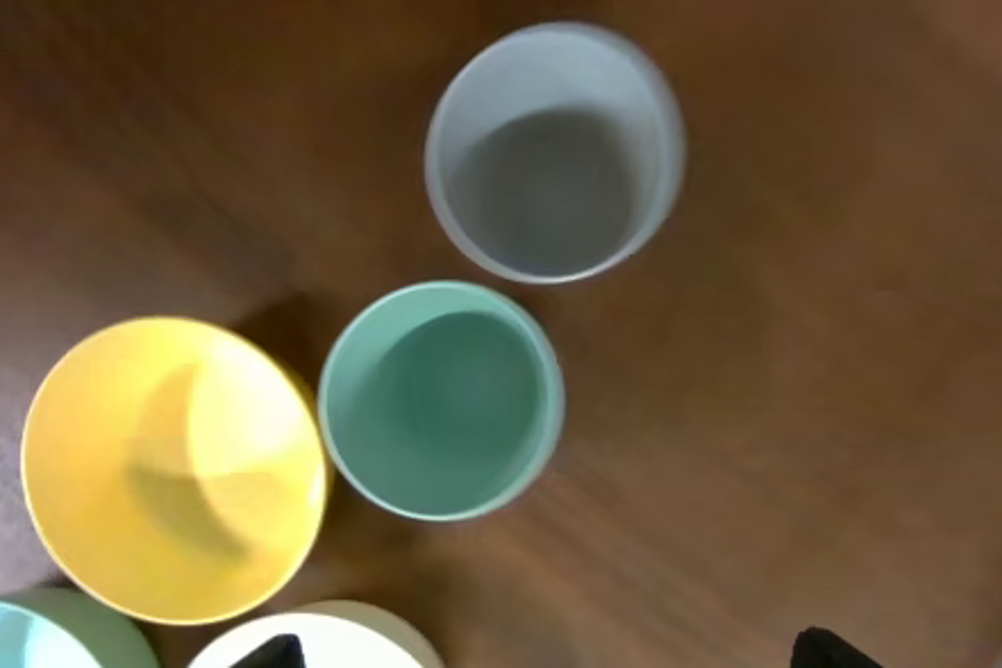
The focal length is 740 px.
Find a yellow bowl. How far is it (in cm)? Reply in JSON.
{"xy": [176, 473], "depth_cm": 32.7}
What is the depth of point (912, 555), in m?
0.320
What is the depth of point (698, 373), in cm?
31.6
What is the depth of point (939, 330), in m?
0.311
